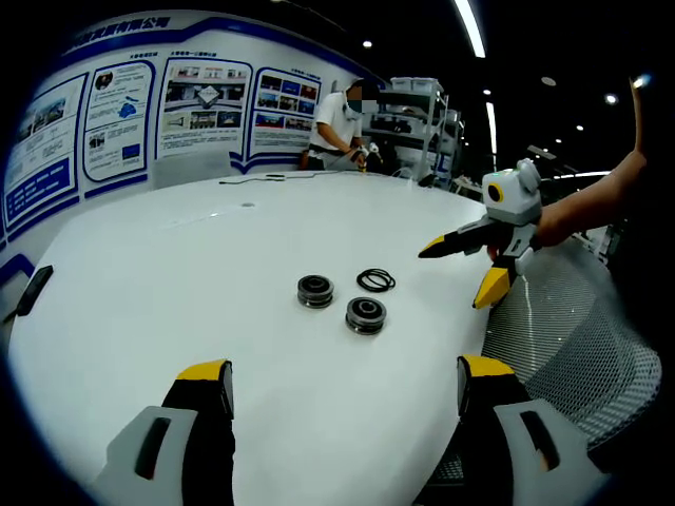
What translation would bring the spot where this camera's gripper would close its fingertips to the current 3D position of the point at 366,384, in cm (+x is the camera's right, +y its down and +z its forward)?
(1.7, 4.6, 5.0)

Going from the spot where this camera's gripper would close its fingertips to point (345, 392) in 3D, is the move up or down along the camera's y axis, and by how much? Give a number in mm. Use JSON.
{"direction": "down", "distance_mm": 49}

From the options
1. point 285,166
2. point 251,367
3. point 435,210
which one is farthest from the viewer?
point 285,166

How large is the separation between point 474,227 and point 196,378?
33.8cm

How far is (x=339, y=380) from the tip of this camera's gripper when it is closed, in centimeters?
6.6

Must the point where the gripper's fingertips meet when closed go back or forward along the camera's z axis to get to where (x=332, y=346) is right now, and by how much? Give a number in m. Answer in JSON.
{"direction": "forward", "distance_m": 0.084}

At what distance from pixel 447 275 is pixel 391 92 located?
2.665 meters

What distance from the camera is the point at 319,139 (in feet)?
5.174

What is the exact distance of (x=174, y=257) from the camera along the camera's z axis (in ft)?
0.941

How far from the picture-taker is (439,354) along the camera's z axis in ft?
0.652

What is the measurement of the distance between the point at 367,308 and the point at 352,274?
0.320 ft

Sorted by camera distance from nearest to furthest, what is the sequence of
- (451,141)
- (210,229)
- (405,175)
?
(210,229) → (405,175) → (451,141)

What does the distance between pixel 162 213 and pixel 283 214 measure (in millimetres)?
351

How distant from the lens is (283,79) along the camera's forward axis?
187.5 centimetres

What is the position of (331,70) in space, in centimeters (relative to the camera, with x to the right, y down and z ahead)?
(-13.7, -257.2, 223.2)

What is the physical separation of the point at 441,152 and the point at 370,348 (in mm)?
3808

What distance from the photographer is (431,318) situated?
25.0 cm

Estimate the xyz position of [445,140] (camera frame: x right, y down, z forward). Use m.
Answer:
(1.720, -1.959, 3.038)

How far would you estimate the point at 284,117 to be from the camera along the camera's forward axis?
219.2 centimetres

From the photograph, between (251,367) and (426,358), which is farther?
(426,358)

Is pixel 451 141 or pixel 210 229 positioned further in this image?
pixel 451 141

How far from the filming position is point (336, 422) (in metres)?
0.131

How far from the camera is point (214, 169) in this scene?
3.090 ft

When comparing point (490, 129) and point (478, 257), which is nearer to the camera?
point (478, 257)

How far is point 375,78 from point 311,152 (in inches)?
106.48

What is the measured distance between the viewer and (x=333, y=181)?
3.537 ft

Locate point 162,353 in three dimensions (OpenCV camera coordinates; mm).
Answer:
(-167, 89, 144)
